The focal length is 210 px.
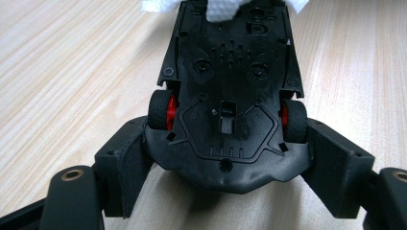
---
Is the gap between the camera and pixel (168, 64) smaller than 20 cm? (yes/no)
yes

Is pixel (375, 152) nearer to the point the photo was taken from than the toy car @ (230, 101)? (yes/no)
no

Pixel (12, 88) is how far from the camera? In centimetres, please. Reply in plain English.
Roughly 15.2 cm from the viewpoint.

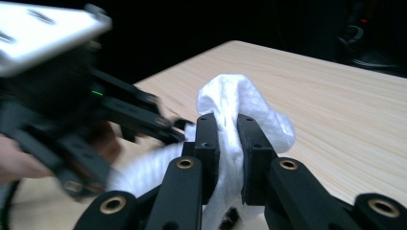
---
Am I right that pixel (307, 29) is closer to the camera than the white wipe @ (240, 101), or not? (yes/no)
no

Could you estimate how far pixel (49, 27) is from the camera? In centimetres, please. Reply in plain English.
Approximately 10.9 cm.

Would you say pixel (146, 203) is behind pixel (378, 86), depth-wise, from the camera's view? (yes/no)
no

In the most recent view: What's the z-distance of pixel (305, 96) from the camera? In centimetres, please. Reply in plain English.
37.0 cm.

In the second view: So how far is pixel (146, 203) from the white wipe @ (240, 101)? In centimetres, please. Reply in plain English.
approx 7.0 cm

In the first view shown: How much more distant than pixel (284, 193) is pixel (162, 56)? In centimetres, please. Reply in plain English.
About 5.4 cm.

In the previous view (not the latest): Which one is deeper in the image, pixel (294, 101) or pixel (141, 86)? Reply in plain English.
Pixel (141, 86), by depth.

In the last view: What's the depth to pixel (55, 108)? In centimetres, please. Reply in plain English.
13.6 cm.

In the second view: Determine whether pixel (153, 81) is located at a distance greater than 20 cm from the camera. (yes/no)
yes

